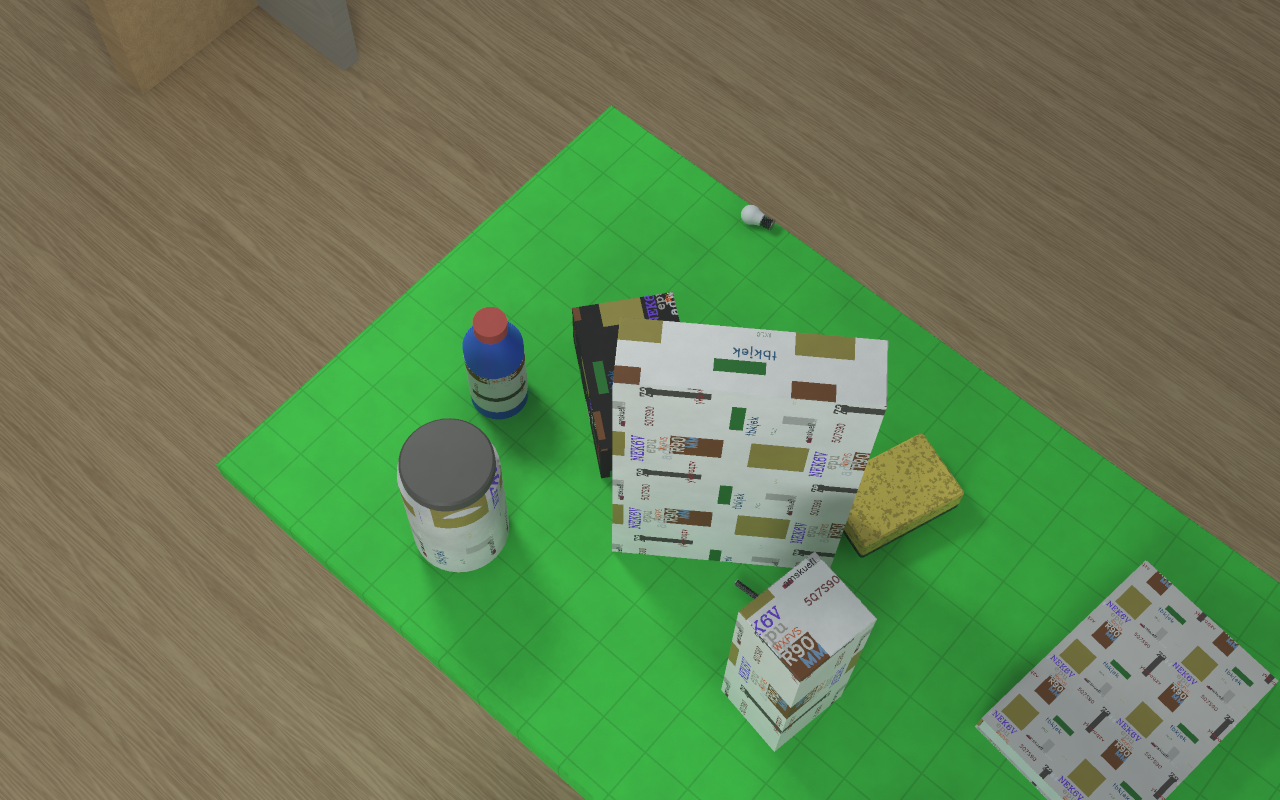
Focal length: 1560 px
Could you check which is nearer to the camera, the book located at (1127, 698) or the bulb located at (756, 217)? Answer in a sentence. Answer: Looking at the book located at (1127, 698) and the bulb located at (756, 217), the camera sits closer to the book.
how far is it the bulb located at (756, 217) to the book located at (1127, 698)
A rough figure will do. Answer in a sentence. Answer: In the real scene, the bulb located at (756, 217) and the book located at (1127, 698) are separated by 2 ft, point to point.
Which one is more distant from the lens: the box located at (740, 439) or point (638, 82)? Answer in a sentence. Answer: Of the box located at (740, 439) and point (638, 82), the one farther from the camera is point (638, 82).
I'm checking: the jar located at (453, 494) further than 8 ft from the camera? Answer: No.
Under 8 ft from the camera, point (1169, 631)? Answer: Yes.
